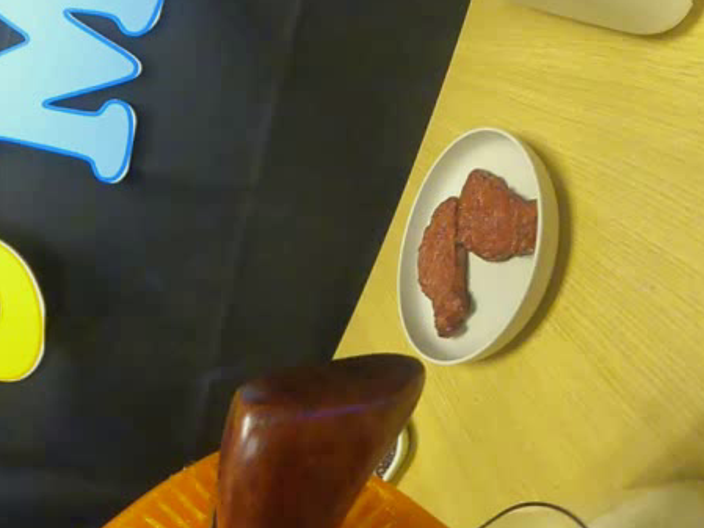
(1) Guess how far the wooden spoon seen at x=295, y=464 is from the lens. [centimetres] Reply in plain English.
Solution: The range from the camera to the wooden spoon seen at x=295, y=464 is 7.1 cm.
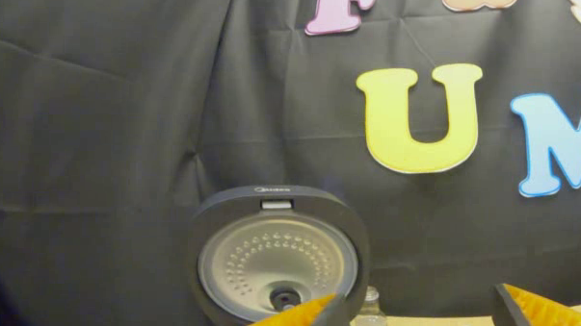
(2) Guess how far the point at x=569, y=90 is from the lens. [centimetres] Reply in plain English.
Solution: The range from the camera to the point at x=569, y=90 is 57.9 cm.
